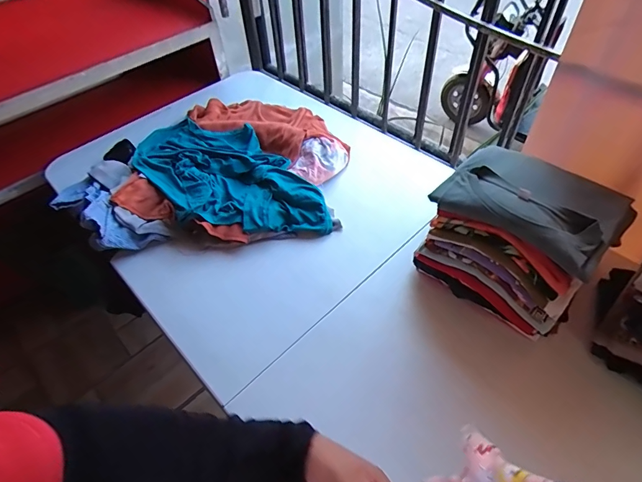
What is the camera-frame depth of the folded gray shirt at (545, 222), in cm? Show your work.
Edges: (459, 164), (617, 245)
Real size across the line of sight ≈ 28.1 cm
Size in pixels = sqrt((617 - 459)^2 + (245 - 164)^2) = 178 px
Focal length ≈ 390 px
Depth = focal length * real size / size in pixels = 390 * 28.1 / 178 = 61.6 cm
